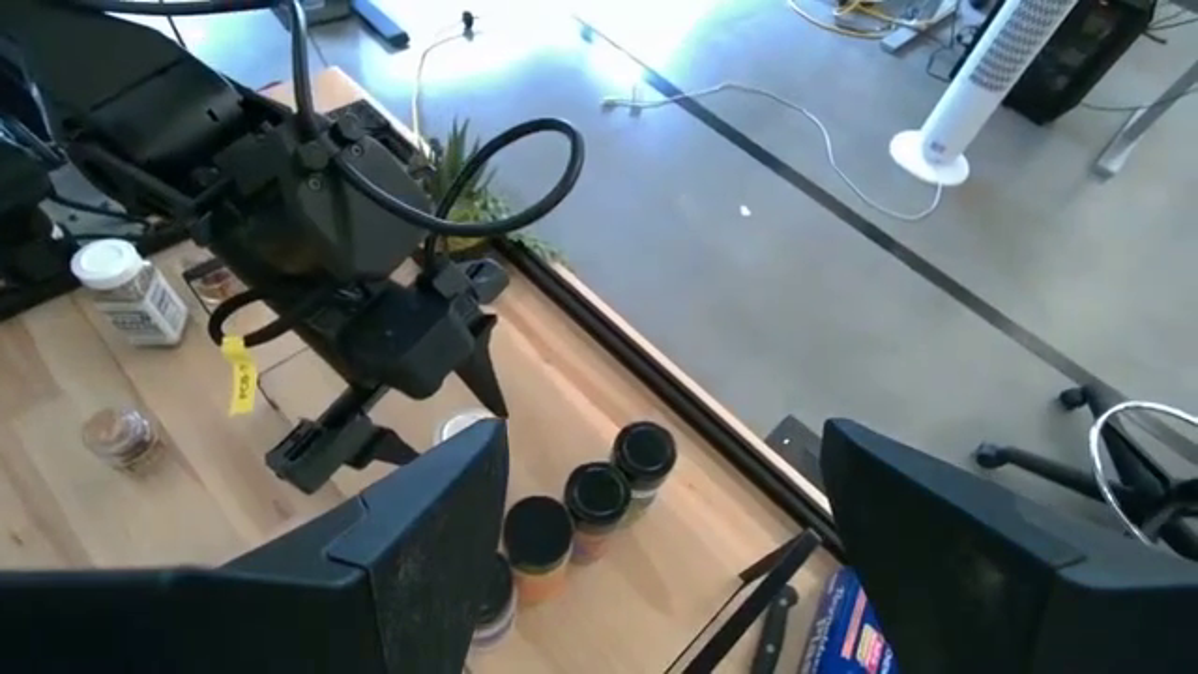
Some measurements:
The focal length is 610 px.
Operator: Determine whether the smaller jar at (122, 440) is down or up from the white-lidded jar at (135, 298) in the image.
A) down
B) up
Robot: A) down
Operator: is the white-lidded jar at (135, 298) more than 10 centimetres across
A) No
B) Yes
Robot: A) No
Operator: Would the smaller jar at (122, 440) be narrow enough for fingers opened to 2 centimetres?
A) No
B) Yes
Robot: A) No
